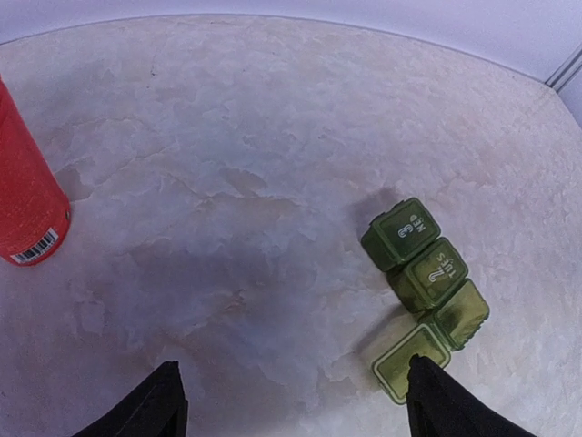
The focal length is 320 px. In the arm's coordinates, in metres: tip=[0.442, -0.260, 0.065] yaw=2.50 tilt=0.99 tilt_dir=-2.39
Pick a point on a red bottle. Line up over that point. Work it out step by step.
Red bottle: at (35, 207)
Spot straight below the gripper: (266, 379)
Offset right in the image ≈ -0.114 m
Offset up in the image ≈ 0.058 m
Image right, in the arm's axes = (cos(yaw), sin(yaw)) = (cos(2.50), sin(2.50)) = (-0.801, 0.598)
Image up, in the arm's axes = (-sin(yaw), cos(yaw)) = (-0.598, -0.801)
Move = offset right × image right + offset up × image up = -0.114 × (-0.801, 0.598) + 0.058 × (-0.598, -0.801) = (0.057, -0.115) m
Target = tip + move = (0.442, -0.260) + (0.057, -0.115) = (0.499, -0.375) m
Length of the move = √(0.057² + (-0.115)²) = 0.128 m
Lined up to begin with (within 0.02 m)? 0.128 ≥ 0.02, so no
